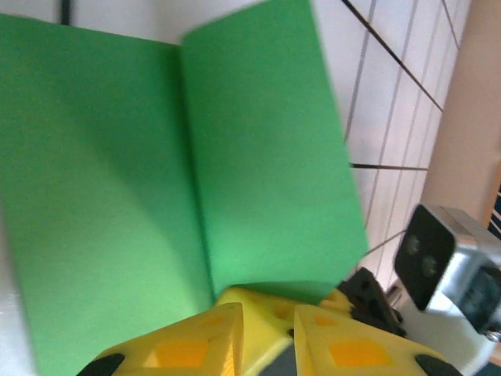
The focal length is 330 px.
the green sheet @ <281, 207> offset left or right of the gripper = right by 6 mm
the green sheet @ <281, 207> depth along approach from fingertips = 41 mm
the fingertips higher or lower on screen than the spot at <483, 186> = lower
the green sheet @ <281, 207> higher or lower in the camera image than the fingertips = higher
